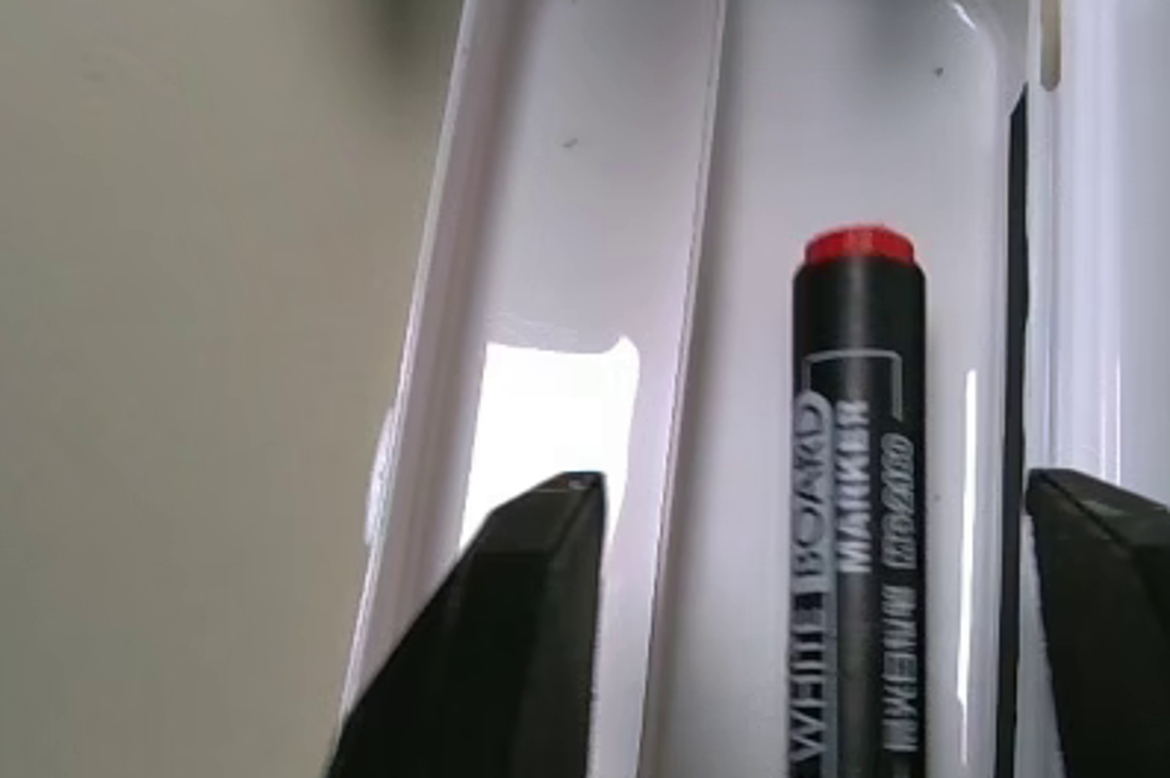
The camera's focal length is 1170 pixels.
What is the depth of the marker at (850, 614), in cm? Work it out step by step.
Actual size ≈ 1.7 cm
Opposite edges: (791, 614), (923, 614)
Apparent size = 923 − 791 = 132 px
Distance = focal length × actual size / apparent size = 1170 × 1.7 / 132 = 15.1 cm
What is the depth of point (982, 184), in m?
0.176
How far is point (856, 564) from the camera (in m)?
0.147
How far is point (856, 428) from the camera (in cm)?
15.1
